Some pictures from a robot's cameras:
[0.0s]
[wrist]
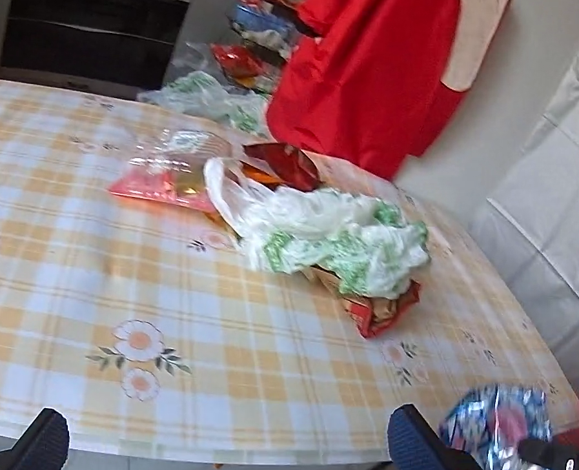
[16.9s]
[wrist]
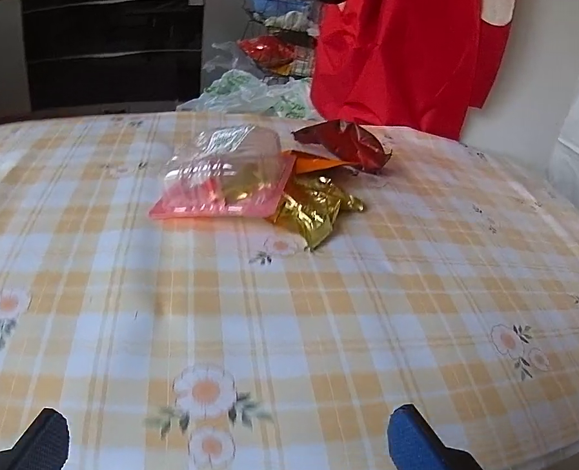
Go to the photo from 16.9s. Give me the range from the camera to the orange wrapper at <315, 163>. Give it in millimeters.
439 mm
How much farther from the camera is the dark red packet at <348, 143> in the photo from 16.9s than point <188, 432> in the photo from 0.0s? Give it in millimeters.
279 mm
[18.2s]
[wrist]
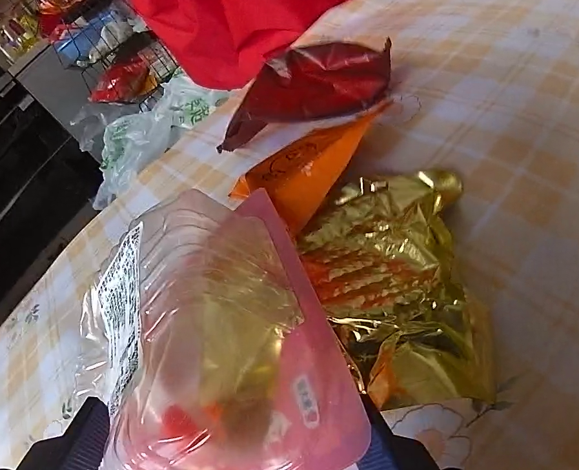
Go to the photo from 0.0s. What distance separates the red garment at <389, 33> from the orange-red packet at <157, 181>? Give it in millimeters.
524 mm
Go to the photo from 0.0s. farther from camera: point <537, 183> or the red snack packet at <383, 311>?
point <537, 183>
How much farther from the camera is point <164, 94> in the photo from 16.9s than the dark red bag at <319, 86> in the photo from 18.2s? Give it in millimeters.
1654 mm
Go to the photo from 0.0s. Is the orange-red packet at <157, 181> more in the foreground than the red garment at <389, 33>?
yes
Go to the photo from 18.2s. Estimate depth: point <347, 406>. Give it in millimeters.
104 mm
